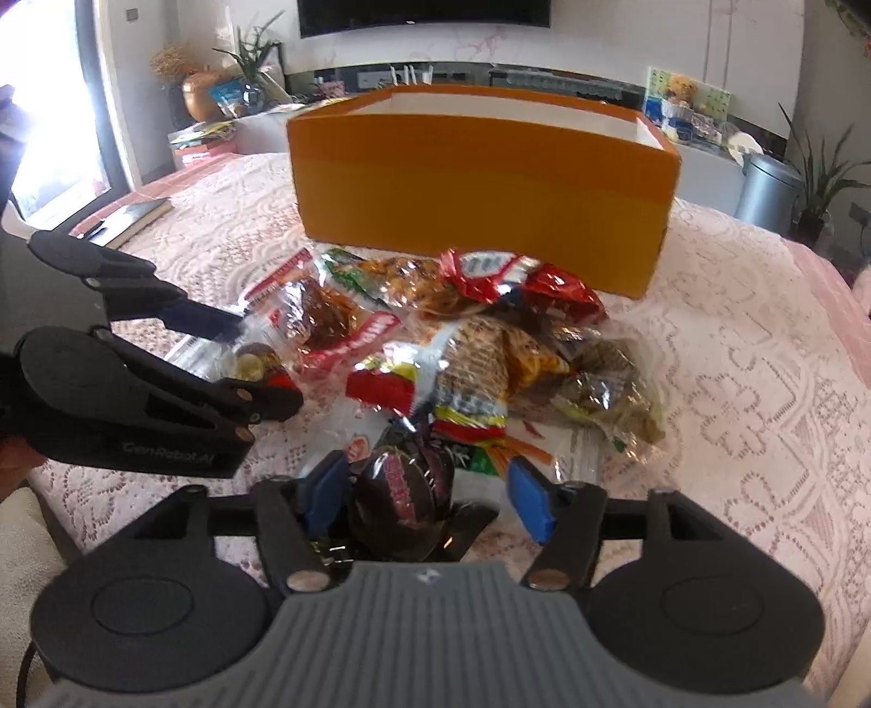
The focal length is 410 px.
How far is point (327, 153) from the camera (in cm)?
27.6
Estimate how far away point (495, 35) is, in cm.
133.4
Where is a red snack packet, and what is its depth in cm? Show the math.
Pixel: (485, 276)
Edges: (441, 265), (600, 300)
Size in the image = √((600 - 441)² + (300 - 265)²) = 163 px
Actual size ≈ 7.9 cm
Depth = focal length · actual size / size in the image = 410 · 7.9 / 163 = 19.9 cm
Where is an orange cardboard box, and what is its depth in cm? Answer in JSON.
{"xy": [566, 183], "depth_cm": 23.6}
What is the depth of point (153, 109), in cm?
174.0
